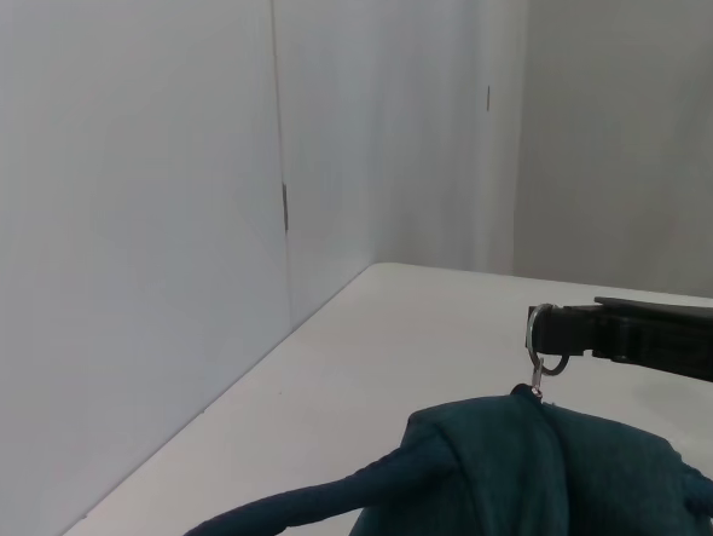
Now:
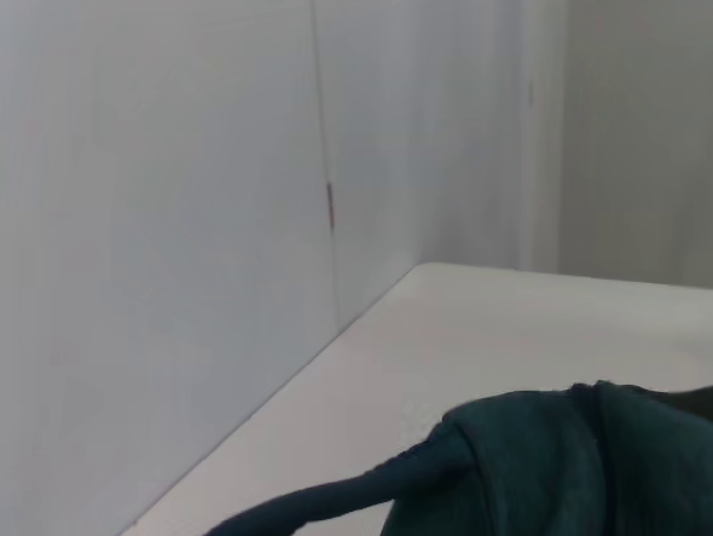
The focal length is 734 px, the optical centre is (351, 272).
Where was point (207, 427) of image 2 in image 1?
[158, 423]
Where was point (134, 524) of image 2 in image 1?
[84, 518]
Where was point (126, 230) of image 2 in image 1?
[78, 231]
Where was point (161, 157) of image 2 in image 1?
[115, 159]
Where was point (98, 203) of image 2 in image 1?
[51, 205]
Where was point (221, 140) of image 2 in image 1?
[176, 143]
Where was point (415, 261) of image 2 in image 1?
[369, 260]
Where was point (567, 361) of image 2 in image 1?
[511, 359]
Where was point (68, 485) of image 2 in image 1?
[18, 480]
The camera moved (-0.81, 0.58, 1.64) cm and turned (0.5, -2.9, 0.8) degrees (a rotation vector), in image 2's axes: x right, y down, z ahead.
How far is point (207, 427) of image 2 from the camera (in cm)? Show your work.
Match in image 1: (158, 423)
Lens distortion: small
Without the rotation = (158, 423) rotated by (-0.5, 2.9, -0.8) degrees = (199, 430)
Shift in x = 199 - 207 = -8 px, too small to triangulate
Depth ≈ 50.9 cm
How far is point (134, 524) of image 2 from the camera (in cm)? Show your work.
Match in image 1: (84, 518)
Lens distortion: small
Without the rotation = (84, 518) rotated by (-0.5, 2.9, -0.8) degrees = (128, 524)
Shift in x = 128 - 134 = -6 px, too small to triangulate
Depth ≈ 45.2 cm
